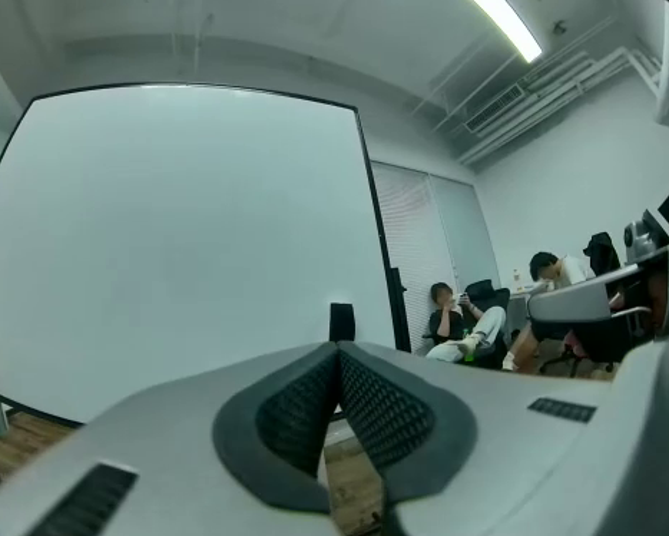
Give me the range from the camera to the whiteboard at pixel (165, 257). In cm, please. ~36.6 cm
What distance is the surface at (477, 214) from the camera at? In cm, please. ~278.2 cm
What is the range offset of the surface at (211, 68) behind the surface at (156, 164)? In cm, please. ~100.7 cm
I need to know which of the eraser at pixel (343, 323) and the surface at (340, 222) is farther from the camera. The surface at (340, 222)
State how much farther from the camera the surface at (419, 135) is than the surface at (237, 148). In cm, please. ~205.0 cm
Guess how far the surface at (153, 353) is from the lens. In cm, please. ~33.3 cm
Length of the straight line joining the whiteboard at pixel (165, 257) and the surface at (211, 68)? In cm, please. ~230.7 cm
